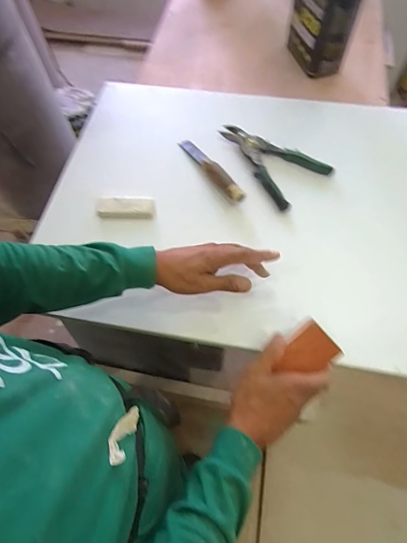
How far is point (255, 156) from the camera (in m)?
0.684
